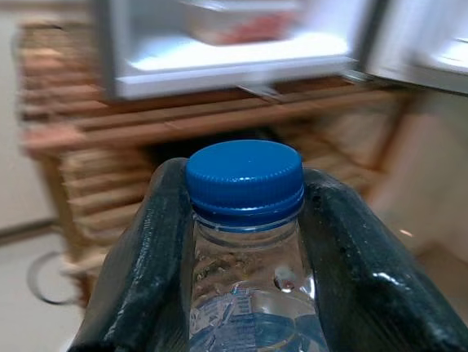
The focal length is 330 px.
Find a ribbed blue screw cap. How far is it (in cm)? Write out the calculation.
Pixel: (245, 176)
Edge pixels: (187, 189), (303, 182)
Apparent size = √((303 - 187)² + (189 - 182)²) = 116 px
Physical size ≈ 2.7 cm
Distance = focal length · physical size / apparent size = 330 · 2.7 / 116 = 7.7 cm
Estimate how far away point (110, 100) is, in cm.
36.6
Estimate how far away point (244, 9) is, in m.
0.455
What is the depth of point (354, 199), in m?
0.071
